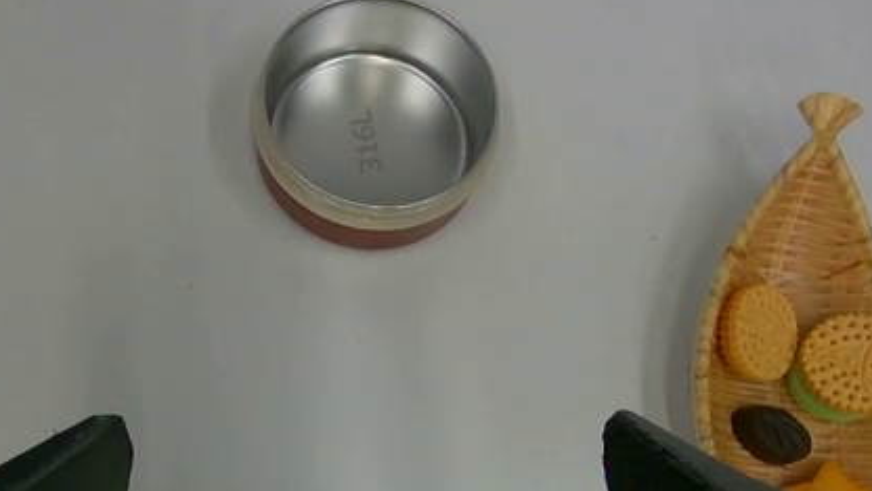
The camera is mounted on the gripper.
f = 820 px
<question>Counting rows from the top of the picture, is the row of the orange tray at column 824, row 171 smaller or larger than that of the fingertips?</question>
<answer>Smaller.</answer>
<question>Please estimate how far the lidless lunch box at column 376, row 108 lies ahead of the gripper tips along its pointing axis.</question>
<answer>Approximately 0.269 m.</answer>
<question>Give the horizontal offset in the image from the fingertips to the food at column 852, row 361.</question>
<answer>Right: 0.230 m.</answer>
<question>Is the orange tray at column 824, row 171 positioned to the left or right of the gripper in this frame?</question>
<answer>Right.</answer>
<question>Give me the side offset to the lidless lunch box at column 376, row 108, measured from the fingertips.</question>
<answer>Right: 0.007 m.</answer>
